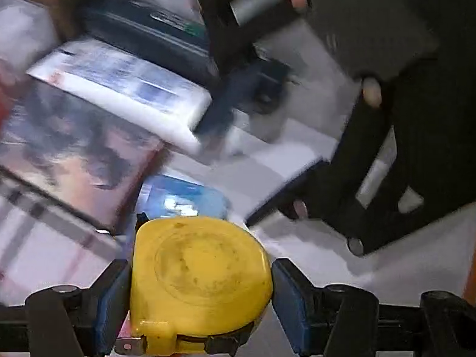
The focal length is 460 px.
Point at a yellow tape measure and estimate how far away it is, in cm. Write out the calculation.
Location: (201, 285)
Endpoints: (131, 279), (268, 304)
Apparent span = sqrt((268 - 131)**2 + (304 - 279)**2) = 139 px
Physical span ~ 4.2 cm
Distance from the camera = focal length * physical span / apparent span = 460 * 4.2 / 139 = 13.9 cm
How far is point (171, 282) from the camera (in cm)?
13.2
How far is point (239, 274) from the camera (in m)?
0.136
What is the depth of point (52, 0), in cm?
24.8
